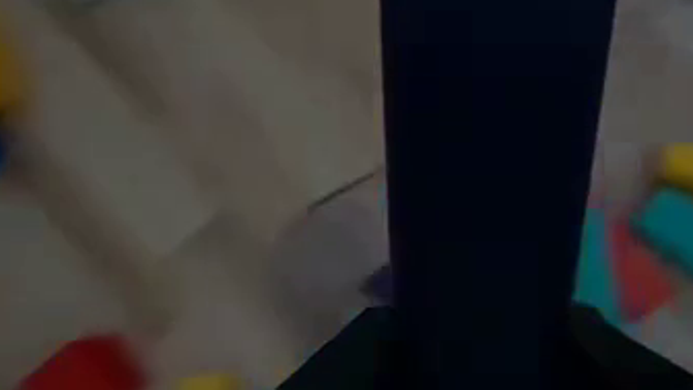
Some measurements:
### Point (611, 225) is how far from the camera?
(A) 485 mm (B) 285 mm
B

### Distance between point (611, 225) and point (238, 44) please
(A) 100 mm (B) 199 mm (C) 396 mm
B

### Please tell me the depth of point (625, 83) as seen from the camera.
(A) 309 mm (B) 154 mm
A

### For this image, is point (238, 44) less than 600 mm away from the camera?
(A) Yes (B) No
A

### What depth would a depth sensor at the camera report for point (458, 314)?
(A) 46 mm (B) 89 mm
B

### What's the depth of point (262, 13) in this frame?
(A) 498 mm (B) 342 mm
B

### What distance is there between point (458, 314) and point (625, 83)?
(A) 151 mm (B) 88 mm (C) 260 mm (D) 51 mm
C

